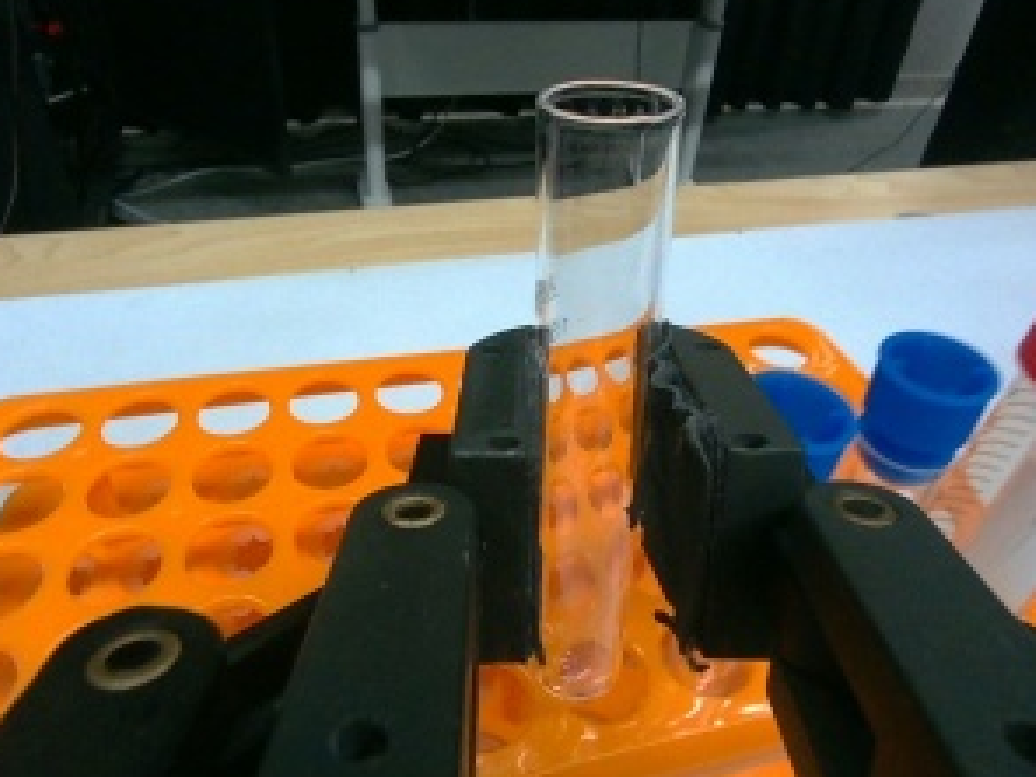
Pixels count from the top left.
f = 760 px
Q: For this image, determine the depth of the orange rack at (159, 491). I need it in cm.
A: Approximately 17.8 cm.
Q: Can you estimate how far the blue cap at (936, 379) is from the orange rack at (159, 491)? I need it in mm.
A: Approximately 163 mm.
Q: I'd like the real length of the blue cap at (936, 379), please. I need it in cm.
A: Approximately 2.2 cm.
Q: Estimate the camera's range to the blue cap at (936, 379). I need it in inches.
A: Approximately 4.3 in.
